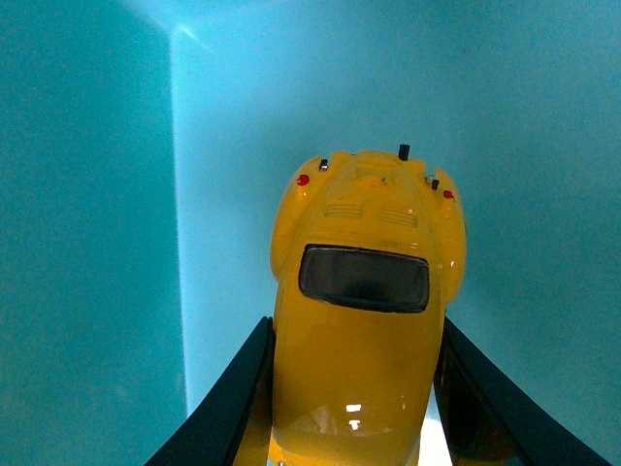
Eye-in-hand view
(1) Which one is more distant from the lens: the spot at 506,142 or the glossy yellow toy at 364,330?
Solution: spot at 506,142
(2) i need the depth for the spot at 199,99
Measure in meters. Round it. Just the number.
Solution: 0.18
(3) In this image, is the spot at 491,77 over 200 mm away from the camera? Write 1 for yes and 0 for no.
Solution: 0
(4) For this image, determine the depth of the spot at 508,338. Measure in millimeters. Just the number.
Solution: 138
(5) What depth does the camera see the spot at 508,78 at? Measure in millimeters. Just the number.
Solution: 145
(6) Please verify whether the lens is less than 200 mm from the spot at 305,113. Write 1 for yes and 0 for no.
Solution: 1
